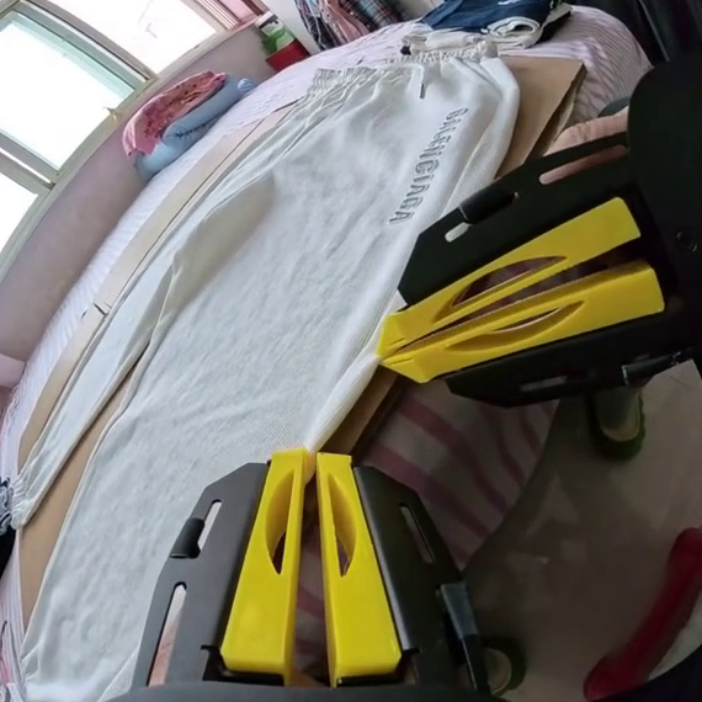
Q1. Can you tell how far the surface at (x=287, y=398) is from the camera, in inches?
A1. 9.8 in

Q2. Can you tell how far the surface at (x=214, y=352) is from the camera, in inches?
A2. 13.1 in

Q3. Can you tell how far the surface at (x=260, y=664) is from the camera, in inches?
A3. 1.8 in

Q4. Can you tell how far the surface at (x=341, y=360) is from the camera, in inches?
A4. 9.5 in

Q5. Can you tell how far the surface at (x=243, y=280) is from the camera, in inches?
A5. 14.9 in

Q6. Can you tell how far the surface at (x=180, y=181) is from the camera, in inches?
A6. 40.5 in

